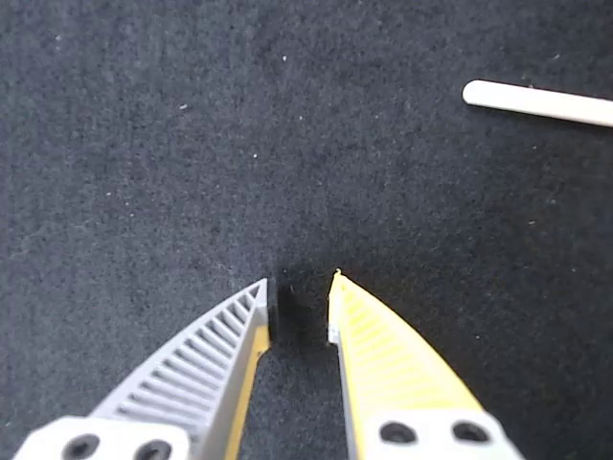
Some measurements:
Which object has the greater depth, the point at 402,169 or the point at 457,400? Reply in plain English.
The point at 402,169 is the more distant one.
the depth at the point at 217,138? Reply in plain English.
123 millimeters.
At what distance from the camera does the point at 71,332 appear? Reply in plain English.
Roughly 133 millimeters from the viewpoint.
